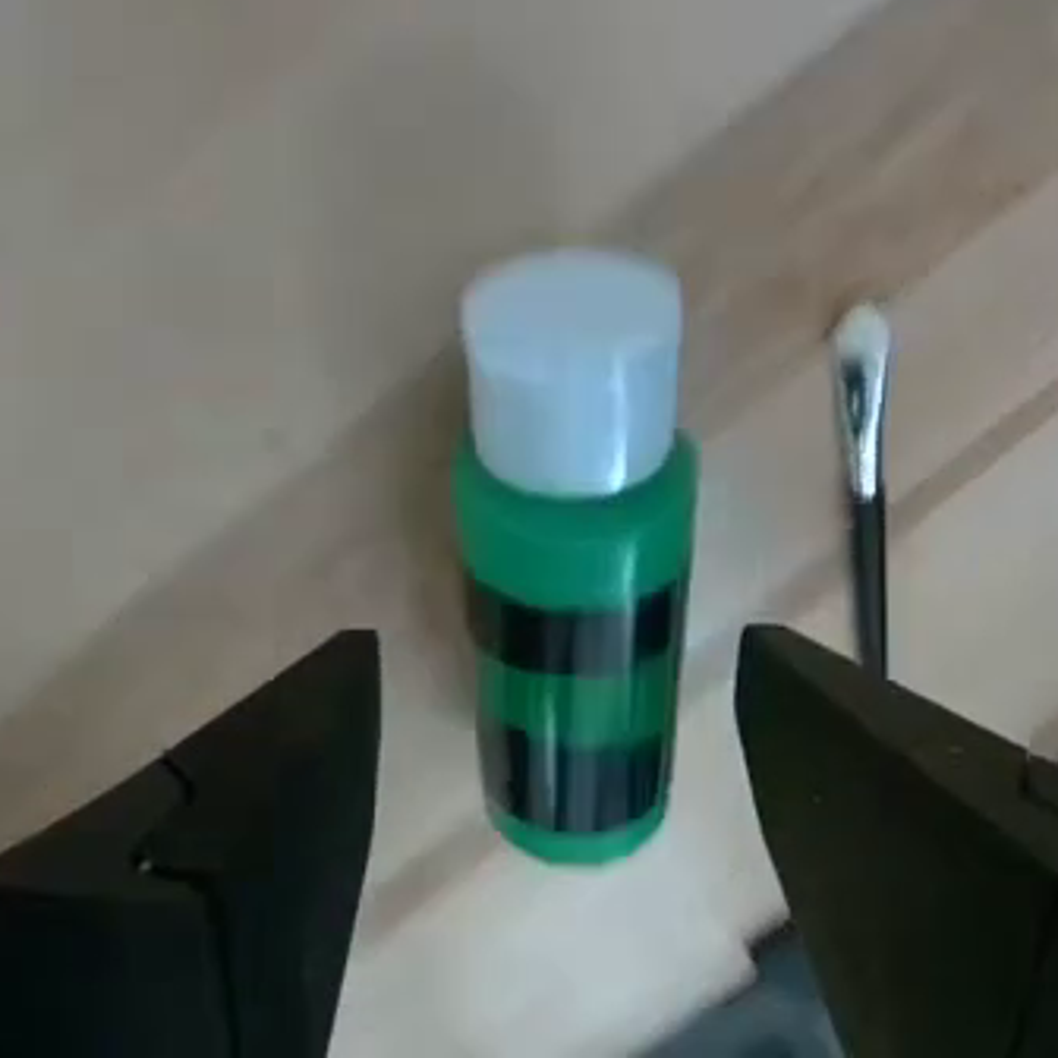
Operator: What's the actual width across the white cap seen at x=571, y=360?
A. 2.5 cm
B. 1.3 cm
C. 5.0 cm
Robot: A
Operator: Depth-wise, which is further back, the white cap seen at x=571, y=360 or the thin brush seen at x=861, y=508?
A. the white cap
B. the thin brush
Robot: B
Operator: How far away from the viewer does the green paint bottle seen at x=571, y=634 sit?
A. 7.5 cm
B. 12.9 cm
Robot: B
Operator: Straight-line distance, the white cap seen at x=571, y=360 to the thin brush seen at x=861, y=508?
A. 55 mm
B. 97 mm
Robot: B
